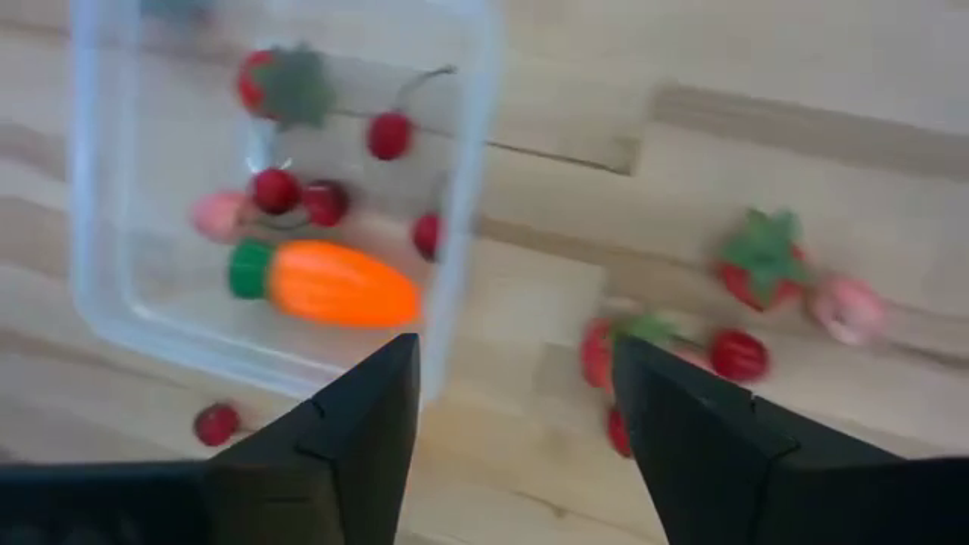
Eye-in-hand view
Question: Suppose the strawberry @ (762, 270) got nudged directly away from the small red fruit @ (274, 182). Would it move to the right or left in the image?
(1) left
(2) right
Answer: (2) right

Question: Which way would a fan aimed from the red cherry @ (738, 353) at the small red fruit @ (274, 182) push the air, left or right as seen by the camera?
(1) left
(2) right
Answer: (1) left

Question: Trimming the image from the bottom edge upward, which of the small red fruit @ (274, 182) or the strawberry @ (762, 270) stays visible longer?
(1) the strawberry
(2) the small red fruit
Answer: (2) the small red fruit

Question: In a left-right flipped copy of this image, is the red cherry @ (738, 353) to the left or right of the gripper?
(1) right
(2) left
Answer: (2) left

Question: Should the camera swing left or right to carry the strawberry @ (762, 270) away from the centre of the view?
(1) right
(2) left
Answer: (2) left

